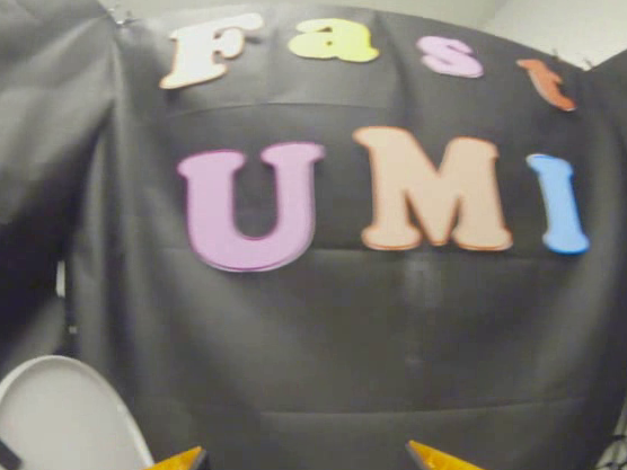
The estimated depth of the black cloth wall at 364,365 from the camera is 70 centimetres.
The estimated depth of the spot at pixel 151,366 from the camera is 70 centimetres.
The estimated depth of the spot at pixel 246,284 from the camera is 77 centimetres.
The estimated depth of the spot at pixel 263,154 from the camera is 85 centimetres.
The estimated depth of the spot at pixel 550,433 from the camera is 63 centimetres.
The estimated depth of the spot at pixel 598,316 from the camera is 73 centimetres.
